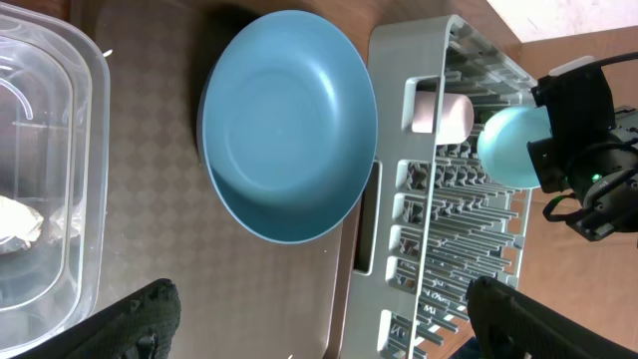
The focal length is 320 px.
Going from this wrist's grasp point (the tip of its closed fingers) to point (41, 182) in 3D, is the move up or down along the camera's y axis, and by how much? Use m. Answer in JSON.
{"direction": "up", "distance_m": 0.032}

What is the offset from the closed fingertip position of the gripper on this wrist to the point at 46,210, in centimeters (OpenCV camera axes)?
(-16.9, -1.5, 10.3)

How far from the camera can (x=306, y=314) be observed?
392 millimetres

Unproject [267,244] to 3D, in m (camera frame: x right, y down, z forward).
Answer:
(-0.055, 0.067, 0.337)

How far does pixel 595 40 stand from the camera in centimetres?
73.6

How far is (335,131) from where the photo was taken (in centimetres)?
36.5

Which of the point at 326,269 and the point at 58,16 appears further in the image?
the point at 326,269

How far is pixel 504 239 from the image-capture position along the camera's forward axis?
26.69 inches

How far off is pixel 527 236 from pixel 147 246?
88.5 centimetres

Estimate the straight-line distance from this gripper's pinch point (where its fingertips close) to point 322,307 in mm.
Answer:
342

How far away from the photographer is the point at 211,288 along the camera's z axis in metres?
0.30

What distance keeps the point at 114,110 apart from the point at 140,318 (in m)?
0.20

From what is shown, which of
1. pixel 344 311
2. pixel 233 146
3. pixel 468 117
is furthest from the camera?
pixel 344 311

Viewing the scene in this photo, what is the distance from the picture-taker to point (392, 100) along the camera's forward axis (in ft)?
1.29

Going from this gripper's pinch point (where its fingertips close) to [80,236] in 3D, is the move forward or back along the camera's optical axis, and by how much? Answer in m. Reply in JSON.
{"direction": "forward", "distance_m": 0.117}

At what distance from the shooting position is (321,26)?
293mm

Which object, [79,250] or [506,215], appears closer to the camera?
[79,250]

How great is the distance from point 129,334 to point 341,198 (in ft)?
0.93

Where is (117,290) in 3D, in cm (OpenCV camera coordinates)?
(-15.4, 8.3, 24.2)

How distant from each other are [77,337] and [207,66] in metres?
0.25

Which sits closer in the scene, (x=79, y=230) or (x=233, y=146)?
(x=79, y=230)

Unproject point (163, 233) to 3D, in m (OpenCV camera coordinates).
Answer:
(-0.127, 0.043, 0.261)

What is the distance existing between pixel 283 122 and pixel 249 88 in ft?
0.16

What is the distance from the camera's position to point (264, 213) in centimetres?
30.6

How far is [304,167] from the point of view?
0.35 metres

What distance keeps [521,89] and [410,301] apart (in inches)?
20.42

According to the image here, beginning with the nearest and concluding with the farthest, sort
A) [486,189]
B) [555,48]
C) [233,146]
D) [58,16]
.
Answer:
1. [58,16]
2. [233,146]
3. [486,189]
4. [555,48]
